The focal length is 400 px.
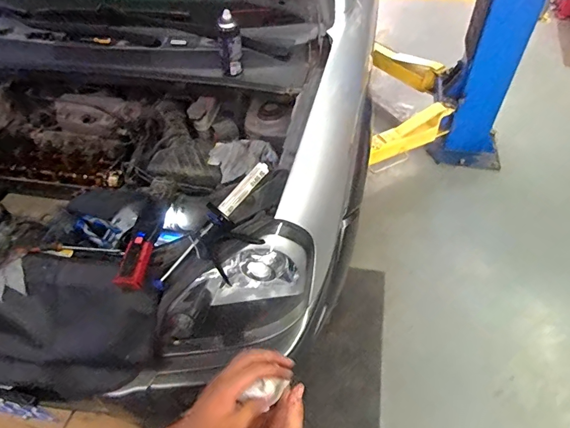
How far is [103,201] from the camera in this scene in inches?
40.06

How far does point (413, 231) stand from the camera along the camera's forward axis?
219.5cm

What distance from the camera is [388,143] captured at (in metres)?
2.209

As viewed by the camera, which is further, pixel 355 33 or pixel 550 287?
pixel 550 287

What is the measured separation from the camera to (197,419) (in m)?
0.504

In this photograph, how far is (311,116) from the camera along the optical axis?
3.585 feet

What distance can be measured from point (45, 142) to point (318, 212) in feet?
3.543

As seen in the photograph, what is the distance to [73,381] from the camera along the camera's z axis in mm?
953

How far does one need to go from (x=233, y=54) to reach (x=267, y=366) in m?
0.896

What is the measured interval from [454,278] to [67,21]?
2092 millimetres

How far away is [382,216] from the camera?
216.8cm

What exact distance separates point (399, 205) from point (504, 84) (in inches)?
34.99

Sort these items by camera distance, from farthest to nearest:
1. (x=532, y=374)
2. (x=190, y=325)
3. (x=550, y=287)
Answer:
(x=550, y=287) > (x=532, y=374) > (x=190, y=325)

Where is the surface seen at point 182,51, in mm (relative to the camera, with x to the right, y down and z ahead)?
(-324, -517, 1273)

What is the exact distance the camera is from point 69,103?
1.439m

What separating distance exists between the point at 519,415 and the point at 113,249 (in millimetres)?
1732

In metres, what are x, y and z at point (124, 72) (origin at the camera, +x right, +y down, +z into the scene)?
(-0.515, -0.451, 1.281)

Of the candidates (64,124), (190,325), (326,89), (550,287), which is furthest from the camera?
(550,287)

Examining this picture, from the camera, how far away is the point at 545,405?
1.618 m

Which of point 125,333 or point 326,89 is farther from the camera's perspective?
point 326,89

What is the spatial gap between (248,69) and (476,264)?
5.599 feet

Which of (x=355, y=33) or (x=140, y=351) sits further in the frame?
(x=355, y=33)

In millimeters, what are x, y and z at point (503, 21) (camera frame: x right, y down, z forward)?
(1102, -969, 2015)
